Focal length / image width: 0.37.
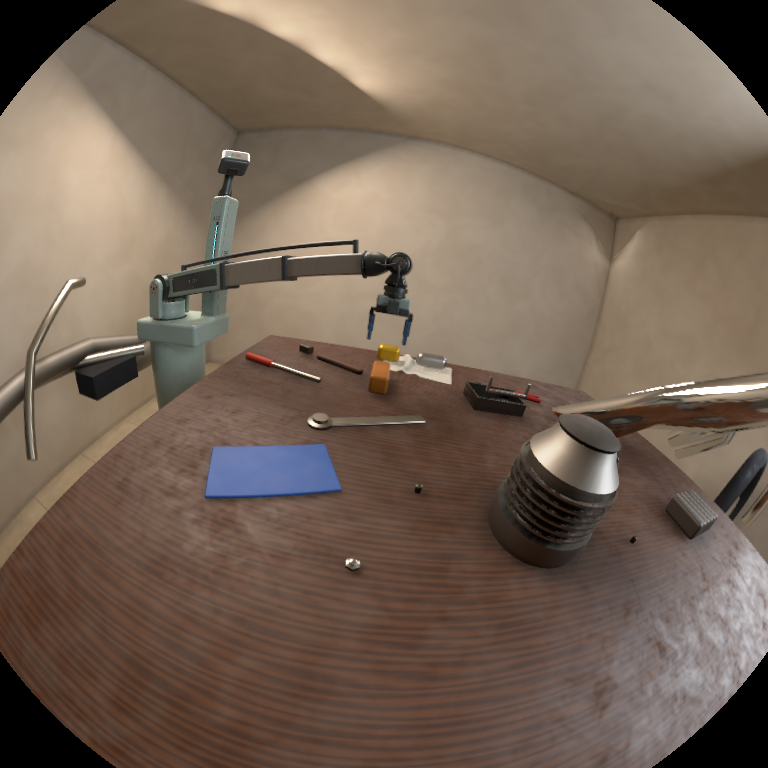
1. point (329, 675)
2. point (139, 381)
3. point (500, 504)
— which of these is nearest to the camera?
point (329, 675)

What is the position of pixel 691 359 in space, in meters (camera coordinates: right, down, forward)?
(2.495, -0.199, 1.295)

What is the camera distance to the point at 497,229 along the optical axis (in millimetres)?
2251

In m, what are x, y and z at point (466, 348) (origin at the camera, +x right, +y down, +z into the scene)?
(0.816, -0.351, 2.696)

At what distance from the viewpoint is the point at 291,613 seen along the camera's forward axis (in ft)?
0.73

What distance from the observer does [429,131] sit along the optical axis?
1.75 meters

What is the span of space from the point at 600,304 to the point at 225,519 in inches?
143.24

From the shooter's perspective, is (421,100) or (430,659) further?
(421,100)

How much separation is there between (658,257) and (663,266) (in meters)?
0.12

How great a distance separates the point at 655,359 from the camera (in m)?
1.71

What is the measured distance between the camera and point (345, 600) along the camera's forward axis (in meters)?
0.25

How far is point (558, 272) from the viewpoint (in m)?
2.38

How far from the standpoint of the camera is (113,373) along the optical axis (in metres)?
0.78

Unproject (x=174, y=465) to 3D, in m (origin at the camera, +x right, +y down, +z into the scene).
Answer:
(-0.359, 0.140, 0.376)

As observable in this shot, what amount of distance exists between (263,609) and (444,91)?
8.027 feet

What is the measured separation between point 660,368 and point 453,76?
277.2cm

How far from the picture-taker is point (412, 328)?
262.2 cm

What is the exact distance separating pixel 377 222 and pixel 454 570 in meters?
2.58

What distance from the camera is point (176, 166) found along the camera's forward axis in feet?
4.24

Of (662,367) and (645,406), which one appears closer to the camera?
(645,406)

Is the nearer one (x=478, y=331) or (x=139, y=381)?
(x=139, y=381)

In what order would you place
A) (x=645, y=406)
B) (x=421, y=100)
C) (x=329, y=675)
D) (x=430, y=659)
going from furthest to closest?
(x=421, y=100)
(x=645, y=406)
(x=430, y=659)
(x=329, y=675)

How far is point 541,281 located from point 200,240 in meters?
3.36
